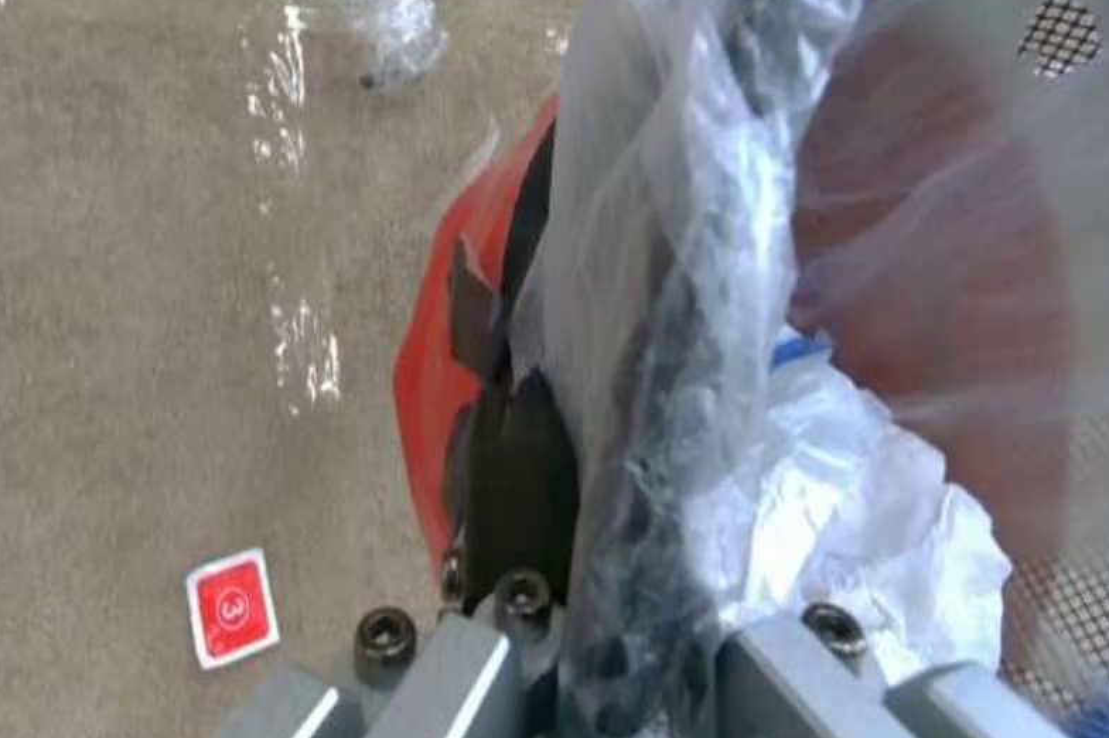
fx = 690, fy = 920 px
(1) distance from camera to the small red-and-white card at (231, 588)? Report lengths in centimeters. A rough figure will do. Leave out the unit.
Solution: 45
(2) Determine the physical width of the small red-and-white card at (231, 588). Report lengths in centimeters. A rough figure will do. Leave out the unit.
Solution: 5
